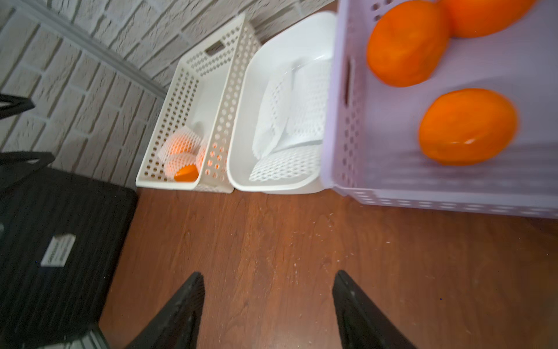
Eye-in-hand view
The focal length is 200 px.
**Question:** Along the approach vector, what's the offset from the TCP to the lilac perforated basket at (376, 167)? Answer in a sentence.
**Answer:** Counting only the direction the gripper points, the lilac perforated basket at (376, 167) is ahead of the jaw tips by 14.0 cm.

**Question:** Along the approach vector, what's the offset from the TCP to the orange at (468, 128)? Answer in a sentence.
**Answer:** Counting only the direction the gripper points, the orange at (468, 128) is ahead of the jaw tips by 9.0 cm.

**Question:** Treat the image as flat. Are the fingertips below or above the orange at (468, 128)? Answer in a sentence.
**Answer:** The fingertips appear below the orange at (468, 128) in the image.

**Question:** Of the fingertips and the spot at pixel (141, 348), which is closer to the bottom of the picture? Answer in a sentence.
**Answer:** The spot at pixel (141, 348) is nearer the bottom of the picture than the fingertips.

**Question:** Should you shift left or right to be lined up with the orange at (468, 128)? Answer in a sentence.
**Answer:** With the gripper as reference, the orange at (468, 128) sits to the right.

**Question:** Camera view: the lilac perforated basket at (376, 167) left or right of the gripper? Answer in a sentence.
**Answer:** The lilac perforated basket at (376, 167) is positioned to the gripper's right.

